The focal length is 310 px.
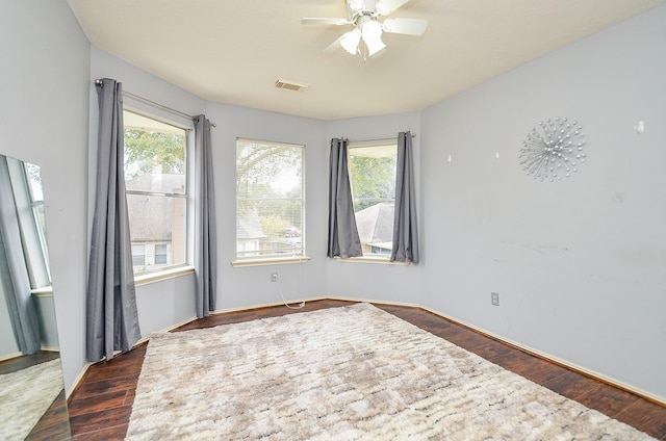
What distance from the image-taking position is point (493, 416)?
184 centimetres

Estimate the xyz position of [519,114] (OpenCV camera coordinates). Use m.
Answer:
(1.76, -0.99, 2.88)

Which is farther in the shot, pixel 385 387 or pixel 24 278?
pixel 385 387

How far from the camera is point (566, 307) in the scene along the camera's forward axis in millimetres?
2531

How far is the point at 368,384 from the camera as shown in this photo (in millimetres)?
2186

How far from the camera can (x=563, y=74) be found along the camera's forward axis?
2.54 metres

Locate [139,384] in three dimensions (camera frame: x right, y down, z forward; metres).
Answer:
(-1.39, 1.18, 2.21)

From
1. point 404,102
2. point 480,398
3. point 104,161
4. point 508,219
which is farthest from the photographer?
point 404,102

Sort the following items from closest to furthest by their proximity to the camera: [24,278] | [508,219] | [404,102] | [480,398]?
[24,278] → [480,398] → [508,219] → [404,102]

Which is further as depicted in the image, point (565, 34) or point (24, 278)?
point (565, 34)

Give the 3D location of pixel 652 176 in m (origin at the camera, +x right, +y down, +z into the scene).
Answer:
(2.15, -0.30, 2.06)

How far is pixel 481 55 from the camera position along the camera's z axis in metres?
2.68

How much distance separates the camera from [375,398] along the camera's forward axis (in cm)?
201

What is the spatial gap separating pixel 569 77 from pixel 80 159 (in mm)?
3929

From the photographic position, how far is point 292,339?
299cm

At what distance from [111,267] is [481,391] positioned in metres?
2.97

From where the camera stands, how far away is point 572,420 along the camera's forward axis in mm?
1807

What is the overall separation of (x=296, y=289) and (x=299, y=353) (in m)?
1.64

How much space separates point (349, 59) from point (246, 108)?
1.74 meters

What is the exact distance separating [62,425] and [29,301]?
2.38 ft

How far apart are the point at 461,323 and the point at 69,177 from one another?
3.87 meters

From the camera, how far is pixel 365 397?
2.02m

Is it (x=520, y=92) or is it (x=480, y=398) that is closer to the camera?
(x=480, y=398)
